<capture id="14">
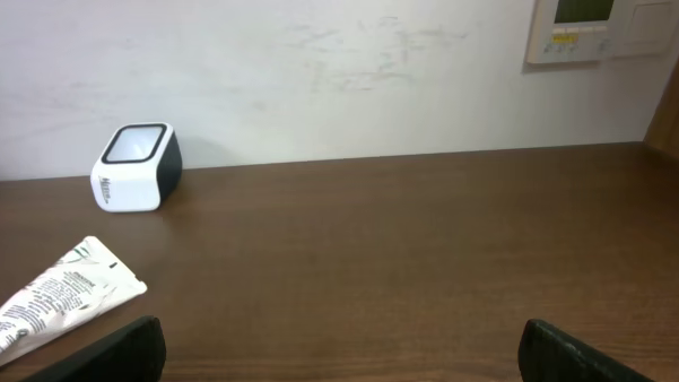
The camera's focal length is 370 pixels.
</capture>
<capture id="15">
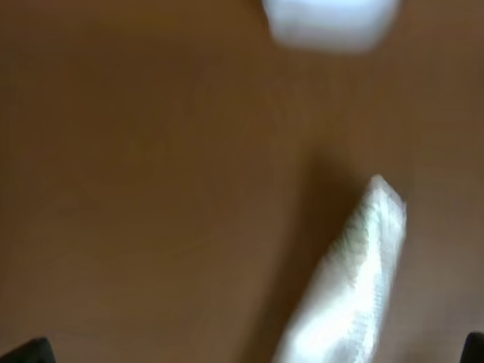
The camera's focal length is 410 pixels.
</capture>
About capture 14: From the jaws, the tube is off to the left as seen in the photo.
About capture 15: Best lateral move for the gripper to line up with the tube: right.
